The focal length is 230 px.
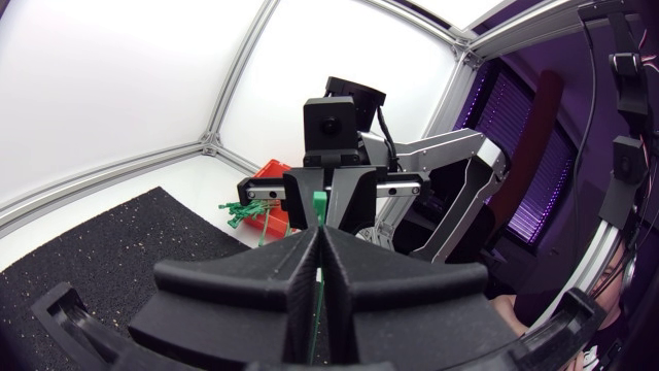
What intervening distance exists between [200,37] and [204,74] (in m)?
0.140

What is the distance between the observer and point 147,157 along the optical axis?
0.516m

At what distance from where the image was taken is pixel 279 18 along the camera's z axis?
0.709 meters

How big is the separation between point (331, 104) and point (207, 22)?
57.4cm

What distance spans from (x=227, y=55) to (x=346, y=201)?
758 millimetres

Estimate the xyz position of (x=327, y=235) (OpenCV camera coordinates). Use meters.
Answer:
(0.003, 0.027, 0.090)

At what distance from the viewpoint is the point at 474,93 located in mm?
2183

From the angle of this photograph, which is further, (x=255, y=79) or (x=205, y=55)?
(x=255, y=79)

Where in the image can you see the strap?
(317,300)

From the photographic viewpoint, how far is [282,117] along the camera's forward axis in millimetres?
792

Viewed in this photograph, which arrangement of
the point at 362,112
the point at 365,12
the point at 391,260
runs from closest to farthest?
the point at 391,260 → the point at 362,112 → the point at 365,12

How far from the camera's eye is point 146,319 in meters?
0.026

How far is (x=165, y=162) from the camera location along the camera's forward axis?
0.586 metres

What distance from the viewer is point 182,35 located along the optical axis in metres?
0.451

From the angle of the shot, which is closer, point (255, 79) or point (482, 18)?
point (482, 18)

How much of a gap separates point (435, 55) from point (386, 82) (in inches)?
8.40

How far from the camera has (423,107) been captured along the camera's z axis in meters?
0.721

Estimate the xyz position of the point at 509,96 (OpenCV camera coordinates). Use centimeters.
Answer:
(228.2, -86.8, 203.1)
